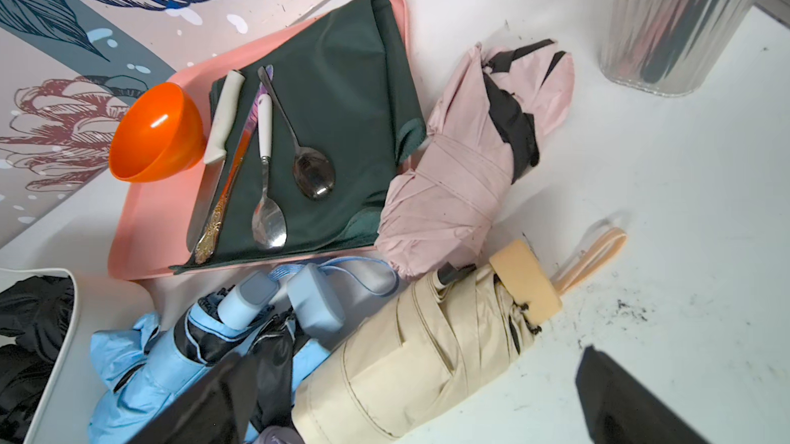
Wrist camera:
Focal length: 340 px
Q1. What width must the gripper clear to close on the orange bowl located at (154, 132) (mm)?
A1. 118 mm

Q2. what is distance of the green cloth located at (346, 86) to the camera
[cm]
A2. 34.1 cm

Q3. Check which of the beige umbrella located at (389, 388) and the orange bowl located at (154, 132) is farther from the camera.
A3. The orange bowl

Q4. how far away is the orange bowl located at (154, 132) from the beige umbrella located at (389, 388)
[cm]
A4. 39.3 cm

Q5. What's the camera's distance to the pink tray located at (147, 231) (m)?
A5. 0.400 m

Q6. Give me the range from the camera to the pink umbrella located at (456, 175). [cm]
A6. 22.3 cm

